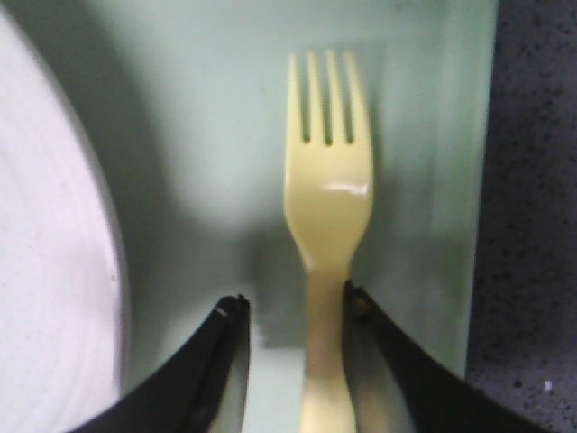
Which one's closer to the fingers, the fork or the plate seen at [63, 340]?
The fork.
